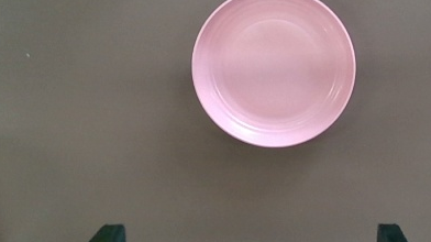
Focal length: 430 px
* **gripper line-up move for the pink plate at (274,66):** Right by 0.00m, then up by 0.04m.
